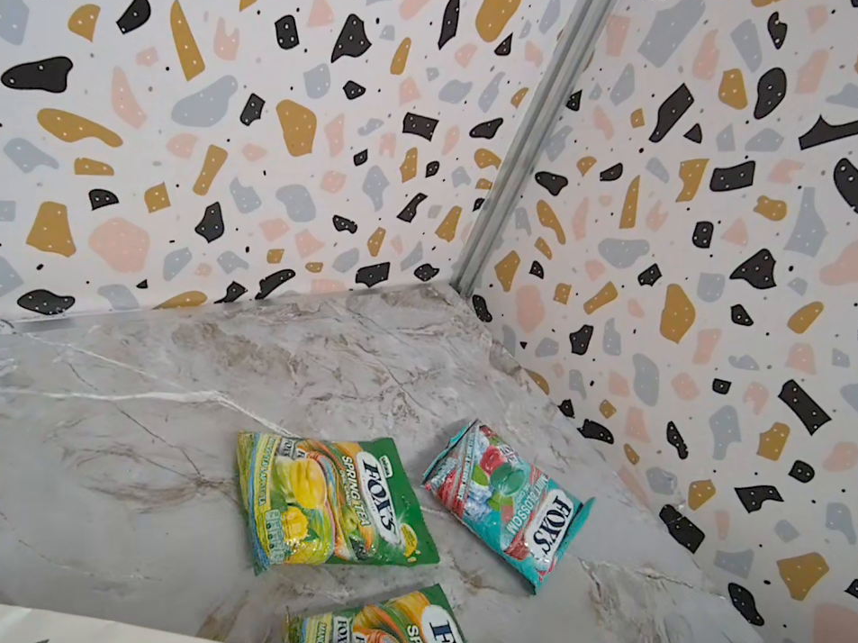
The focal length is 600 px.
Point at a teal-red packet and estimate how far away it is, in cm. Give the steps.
Location: (489, 486)
Edges: (438, 456), (566, 548)
Size in pixels = sqrt((566 - 438)**2 + (548 - 456)**2) = 158 px
Physical size ~ 14.7 cm
Depth = focal length * physical size / size in pixels = 600 * 14.7 / 158 = 55.8 cm
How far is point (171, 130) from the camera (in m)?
0.548
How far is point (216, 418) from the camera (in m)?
0.567
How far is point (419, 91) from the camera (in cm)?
66.5
